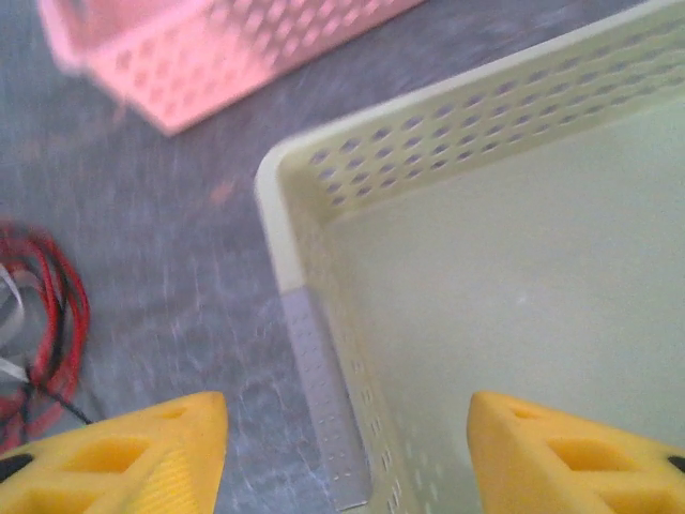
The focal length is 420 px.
Query: If the gripper moves 7 centimetres in the direction it points, is it still short of the grey strip @ (338, 438), or not? Yes or no?
Result: no
Query: How far is the pink basket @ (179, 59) in front of your fingers, counting only the direction they point?
Result: roughly 19.5 centimetres
Query: In which direction and by how much should the end effector translate sideways to align with the grey strip @ (338, 438)?
Result: left 0.3 centimetres
Query: In which direction and by how much should the end effector translate sideways to align with the pink basket?
Result: left 9.7 centimetres
